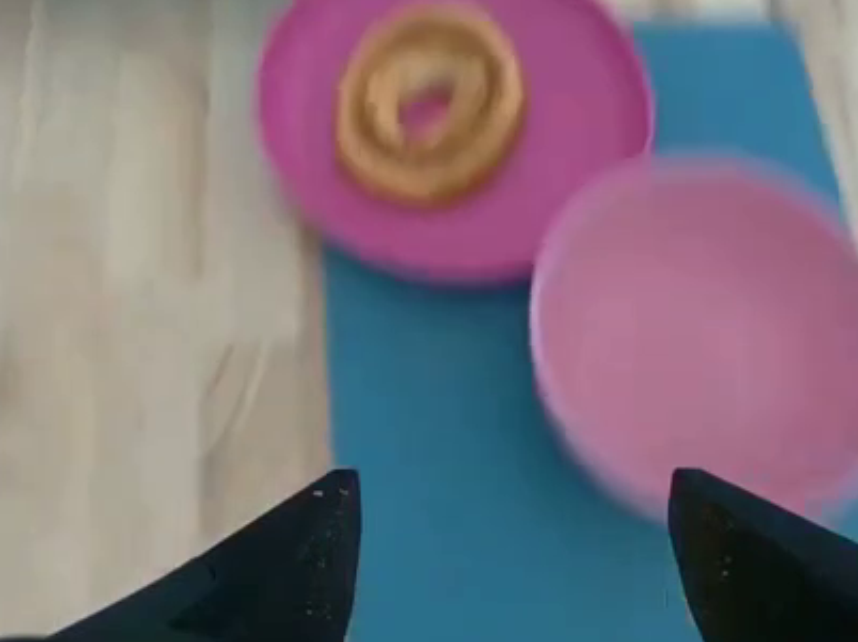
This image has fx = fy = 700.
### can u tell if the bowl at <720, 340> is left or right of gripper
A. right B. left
A

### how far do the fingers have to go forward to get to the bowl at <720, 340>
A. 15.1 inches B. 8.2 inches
B

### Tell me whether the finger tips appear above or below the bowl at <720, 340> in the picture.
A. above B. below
B

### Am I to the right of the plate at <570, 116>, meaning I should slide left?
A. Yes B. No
B

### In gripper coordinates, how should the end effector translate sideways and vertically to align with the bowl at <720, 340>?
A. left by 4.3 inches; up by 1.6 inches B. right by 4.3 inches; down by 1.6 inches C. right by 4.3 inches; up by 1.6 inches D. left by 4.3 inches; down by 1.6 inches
B

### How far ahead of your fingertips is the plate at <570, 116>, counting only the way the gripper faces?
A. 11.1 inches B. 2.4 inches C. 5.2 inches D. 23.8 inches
A

